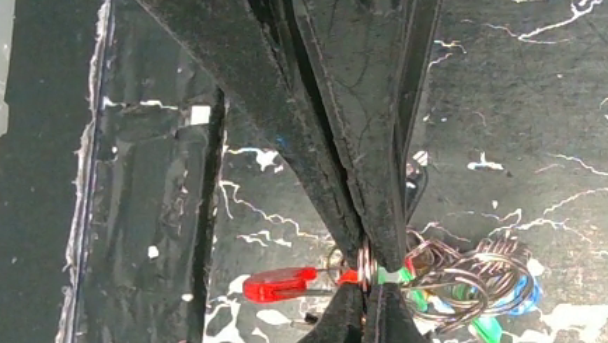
### Check whether the distance from the camera to the point at 185,262 is below 750 mm. (Y/N)
Y

### Hey, which is nearer the camera, the point at 62,66 or the point at 464,67?
the point at 464,67

### Please estimate how far the point at 464,67 lies from the point at 308,123.
approximately 188 mm

